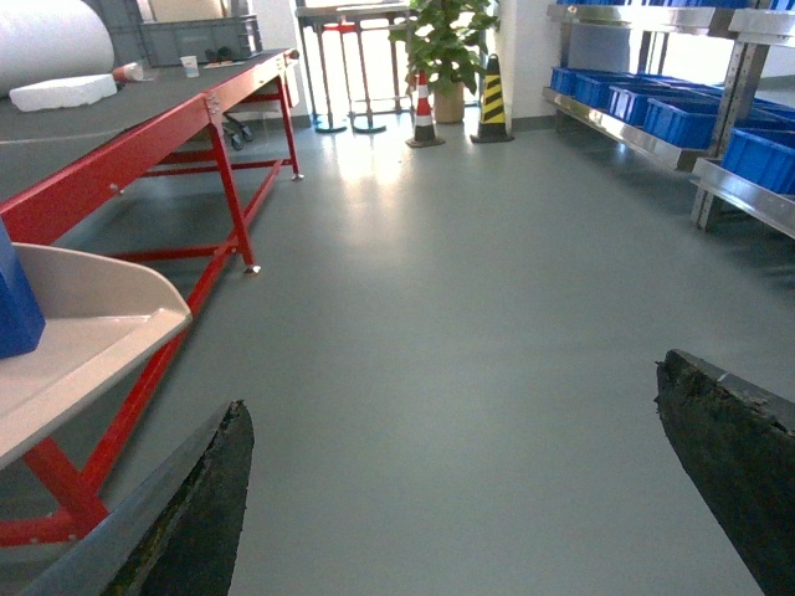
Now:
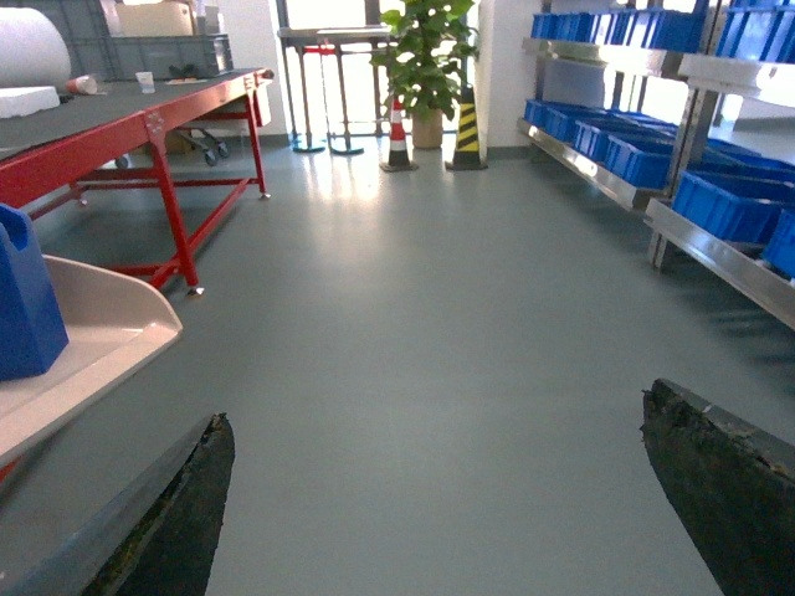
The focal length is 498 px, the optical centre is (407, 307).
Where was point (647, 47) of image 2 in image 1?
[692, 6]
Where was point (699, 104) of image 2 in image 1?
[749, 60]
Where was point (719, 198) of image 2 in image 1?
[775, 152]
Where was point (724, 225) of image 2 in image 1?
[780, 179]
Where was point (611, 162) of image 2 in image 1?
[651, 124]
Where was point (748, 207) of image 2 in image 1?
out of view
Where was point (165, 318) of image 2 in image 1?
moved
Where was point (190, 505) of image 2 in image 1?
on the gripper
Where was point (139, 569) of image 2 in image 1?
on the gripper
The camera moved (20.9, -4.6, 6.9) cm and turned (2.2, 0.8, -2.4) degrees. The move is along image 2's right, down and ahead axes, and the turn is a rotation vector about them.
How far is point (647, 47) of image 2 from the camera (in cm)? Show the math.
In image 1: (692, 6)
Lens distortion: small
Corrected for the turn = (692, 6) rotated by (-2.2, -0.8, 2.4) degrees = (688, 45)
Disparity in x = 688 - 647 = 41 px
Pixels from centre = 688 - 407 = 281 px
Depth = (focal length * move right - pixels from centre * move ahead) / disparity = (498 * 20.9 - 281 * 6.9) / 41 = (10408.2 - 1938.9) / 41 = 8469.3 / 41 = 206.6 cm
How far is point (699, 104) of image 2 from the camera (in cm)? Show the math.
In image 1: (749, 60)
Lens distortion: small
Corrected for the turn = (749, 60) rotated by (-2.2, -0.8, 2.4) degrees = (742, 99)
Disparity in x = 742 - 699 = 43 px
Pixels from centre = 742 - 407 = 335 px
Depth = (focal length * move right - pixels from centre * move ahead) / disparity = (498 * 20.9 - 335 * 6.9) / 43 = (10408.2 - 2311.5) / 43 = 8096.7 / 43 = 188.3 cm
